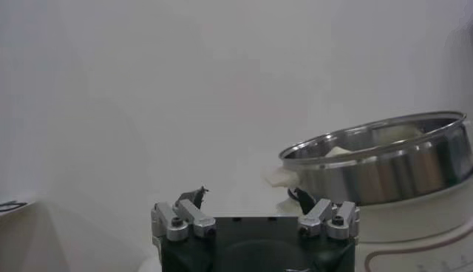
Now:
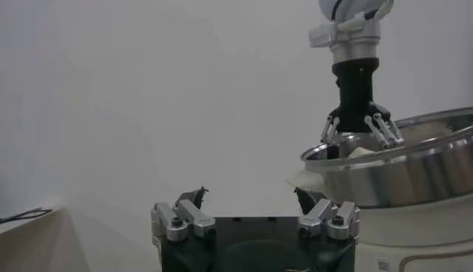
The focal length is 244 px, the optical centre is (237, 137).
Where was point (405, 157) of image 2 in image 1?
[376, 157]
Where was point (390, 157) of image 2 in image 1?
[362, 157]
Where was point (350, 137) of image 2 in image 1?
[328, 137]
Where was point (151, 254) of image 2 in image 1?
[131, 248]
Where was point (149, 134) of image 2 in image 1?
[131, 128]
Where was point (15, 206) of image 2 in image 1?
out of view
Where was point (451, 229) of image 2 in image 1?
[414, 226]
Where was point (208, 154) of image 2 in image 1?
[191, 149]
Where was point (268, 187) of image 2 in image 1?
[250, 183]
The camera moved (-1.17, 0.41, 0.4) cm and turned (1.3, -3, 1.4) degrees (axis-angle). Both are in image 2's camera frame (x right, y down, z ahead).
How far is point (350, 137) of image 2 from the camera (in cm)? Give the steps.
Match in image 1: (328, 137)
Lens distortion: small
Without the rotation = (328, 137) rotated by (-1.3, 3, -1.4) degrees = (343, 140)
Disparity in x = 343 - 350 = -7 px, too small to triangulate
Estimated depth: about 50.6 cm
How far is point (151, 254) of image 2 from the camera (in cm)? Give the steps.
Match in image 1: (131, 248)
Lens distortion: small
Without the rotation = (131, 248) rotated by (-1.3, 3, -1.4) degrees = (148, 255)
Disparity in x = 148 - 151 = -3 px, too small to triangulate
Estimated depth: about 68.1 cm
